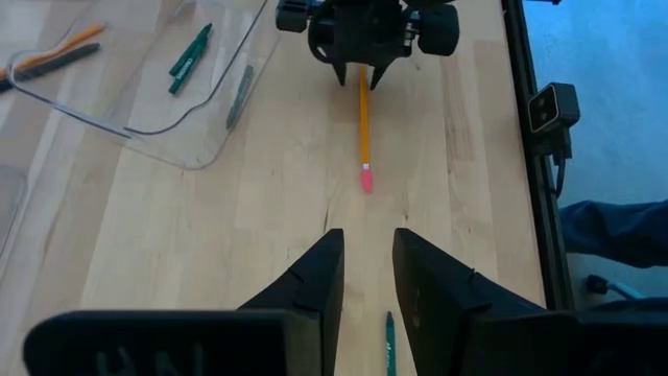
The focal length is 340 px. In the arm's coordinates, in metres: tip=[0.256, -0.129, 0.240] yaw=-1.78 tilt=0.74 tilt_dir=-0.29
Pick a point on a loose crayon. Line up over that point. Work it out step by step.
Loose crayon: pixel (389, 345)
Going straight down, the gripper lands at: (330, 304)
Gap right in the picture ≈ 0.058 m
Gap up in the picture ≈ -0.038 m
Picture right, in the arm's axes = (cos(yaw), sin(yaw)) = (cos(-1.78), sin(-1.78)) = (-0.208, -0.978)
Picture up, in the arm's axes = (-sin(yaw), cos(yaw)) = (0.978, -0.208)
Move = gap right × picture right + gap up × picture up = 0.058 × (-0.208, -0.978) + (-0.038) × (0.978, -0.208) = (-0.049, -0.049) m
Target = tip + move = (0.256, -0.129) + (-0.049, -0.049) = (0.207, -0.178) m
Length of the move = √((-0.049)² + (-0.049)²) = 0.069 m
Lined up before moving (within 0.02 m)? 0.069 ≥ 0.02, so no
